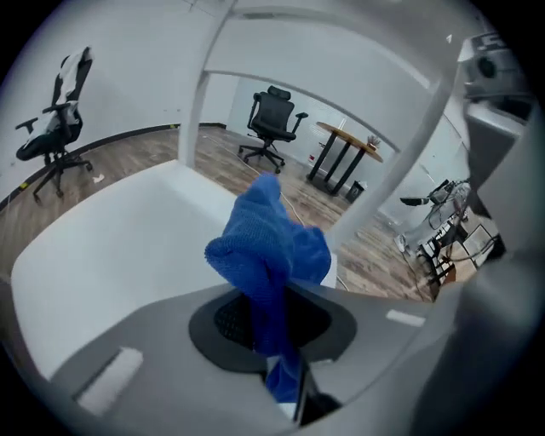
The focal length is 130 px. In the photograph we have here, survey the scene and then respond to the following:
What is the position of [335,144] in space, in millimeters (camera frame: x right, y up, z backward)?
(1165, 1229, -1912)

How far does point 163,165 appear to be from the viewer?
214mm

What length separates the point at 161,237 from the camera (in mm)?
128

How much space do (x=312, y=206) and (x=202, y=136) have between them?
6.334 feet

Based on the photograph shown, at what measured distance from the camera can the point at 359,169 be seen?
196.6cm

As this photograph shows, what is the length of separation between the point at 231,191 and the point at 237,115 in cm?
237.1

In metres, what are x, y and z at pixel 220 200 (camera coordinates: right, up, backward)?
(-0.078, 0.024, -0.206)

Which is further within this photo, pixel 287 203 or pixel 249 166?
pixel 249 166

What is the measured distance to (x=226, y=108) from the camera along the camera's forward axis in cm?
221.1

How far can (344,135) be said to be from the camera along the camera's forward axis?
1.18 m

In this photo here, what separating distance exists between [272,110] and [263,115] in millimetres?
158

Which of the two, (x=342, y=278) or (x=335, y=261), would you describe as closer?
(x=335, y=261)

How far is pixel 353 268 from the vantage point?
2.663 feet

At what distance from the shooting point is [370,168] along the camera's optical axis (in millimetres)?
1877

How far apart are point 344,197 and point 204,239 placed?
6.845ft

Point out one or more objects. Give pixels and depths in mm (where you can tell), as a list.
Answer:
- seat [111,238]
- cloth [267,248]
- desk [346,144]: 1556 mm

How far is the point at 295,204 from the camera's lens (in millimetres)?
1153

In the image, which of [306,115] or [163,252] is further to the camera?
[306,115]
